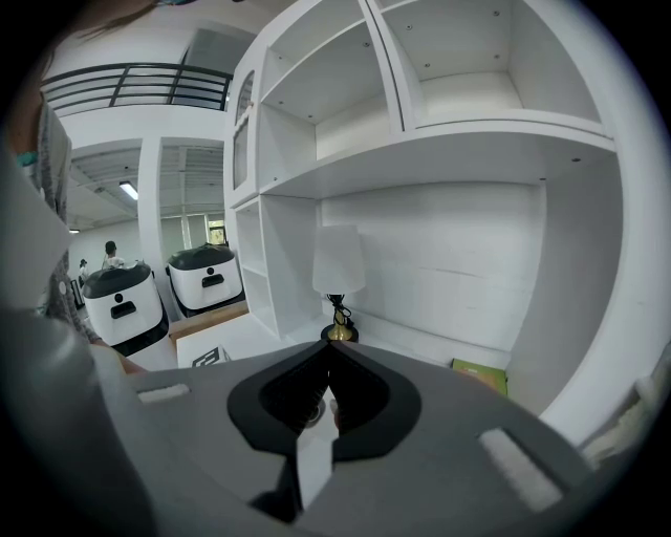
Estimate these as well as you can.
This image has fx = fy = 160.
Pixel (430,283) lies at roughly 400 millimeters from the camera.
Pixel (449,313) sits 374 millimeters from the camera.
Depth-wise, of pixel (348,242) and pixel (225,303), the nearer is pixel (348,242).
The actual distance between pixel (279,211) and pixel (430,283) is close to 498 millimeters.
Measured from the camera, pixel (279,211) is 473 millimeters away.
The distance between the lens and pixel (273,306) is 503 millimeters.
The distance from the camera to pixel (299,222) is 537 millimeters.
